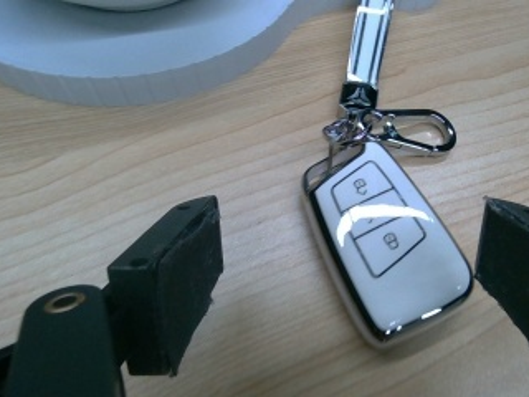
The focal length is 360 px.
<question>Can I get the width of the white car key fob (inches)? Leave out the unit.</question>
<answer>1.6</answer>
<question>Longest side of the white car key fob — how long (inches)? Leave out the unit.</question>
<answer>2.6</answer>
